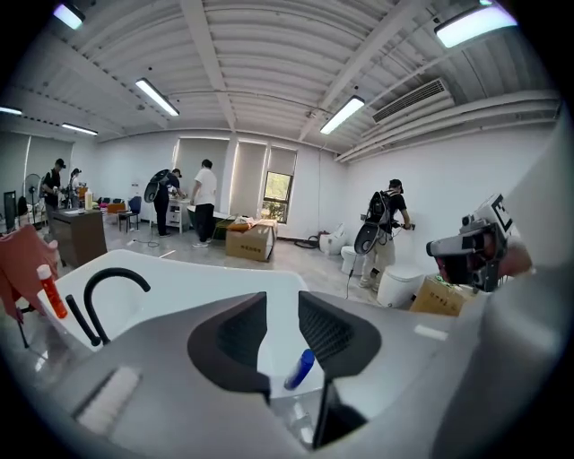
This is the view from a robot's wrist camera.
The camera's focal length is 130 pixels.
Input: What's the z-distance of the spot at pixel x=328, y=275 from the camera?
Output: ~223 cm
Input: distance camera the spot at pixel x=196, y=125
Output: ~264 cm
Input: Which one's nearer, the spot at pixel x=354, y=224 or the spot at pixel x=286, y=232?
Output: the spot at pixel x=354, y=224
